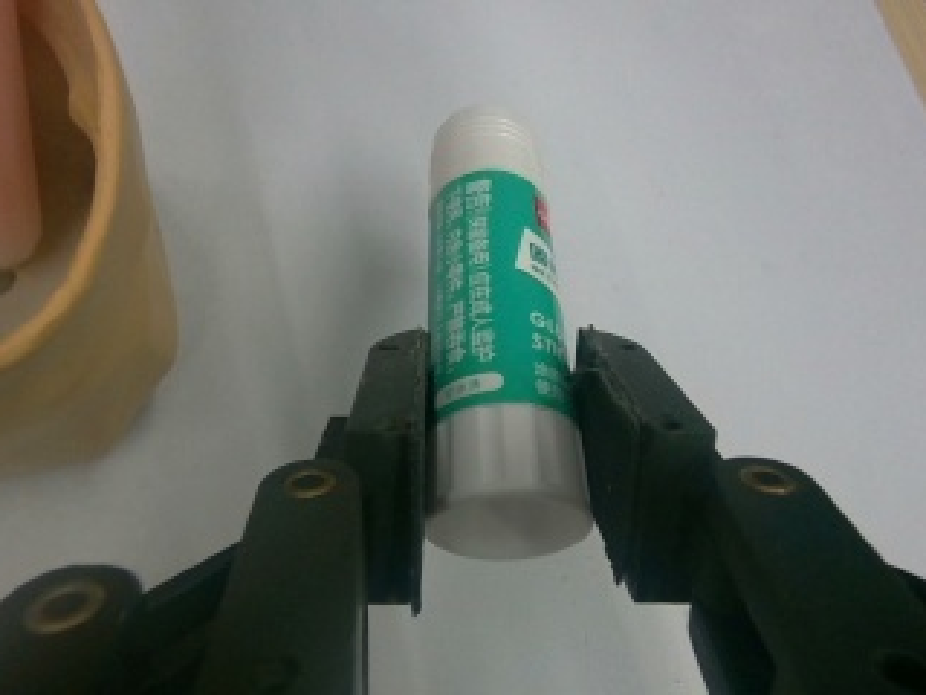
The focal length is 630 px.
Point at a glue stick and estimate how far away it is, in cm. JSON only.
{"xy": [510, 508], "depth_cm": 7.9}
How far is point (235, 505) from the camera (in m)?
0.139
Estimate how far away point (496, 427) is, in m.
0.081
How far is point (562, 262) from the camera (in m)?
0.191
